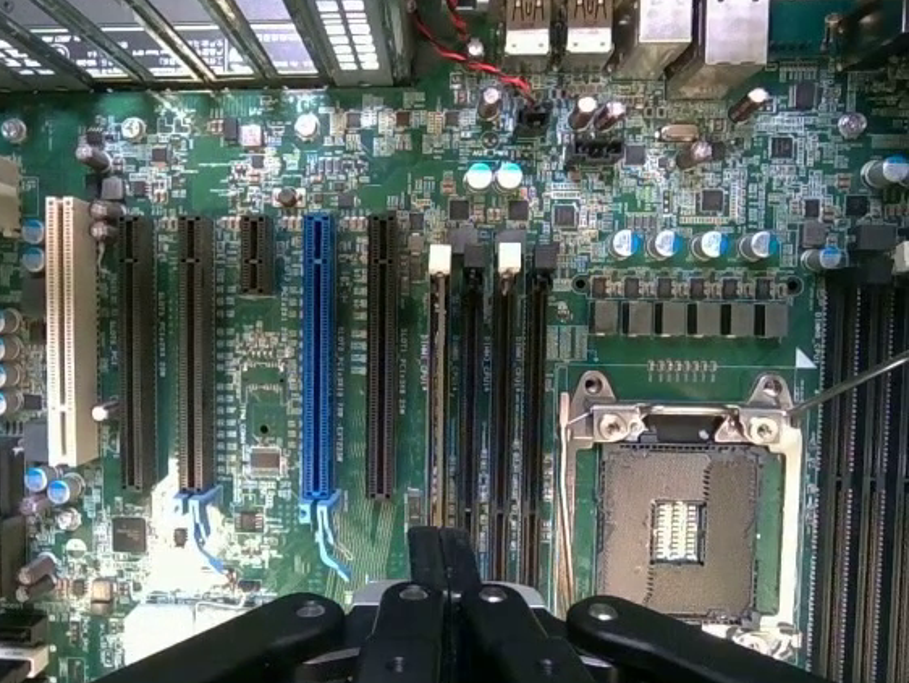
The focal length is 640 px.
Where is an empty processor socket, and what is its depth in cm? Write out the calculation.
Pixel: (678, 523)
Edge pixels: (598, 529), (756, 534)
Size in the image = sqrt((756 - 598)^2 + (534 - 529)^2) = 158 px
Actual size: about 5.1 cm
Depth = focal length * actual size / size in the image = 640 * 5.1 / 158 = 20.7 cm
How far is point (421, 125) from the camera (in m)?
0.20
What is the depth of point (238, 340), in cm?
21.3
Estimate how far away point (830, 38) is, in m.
0.19
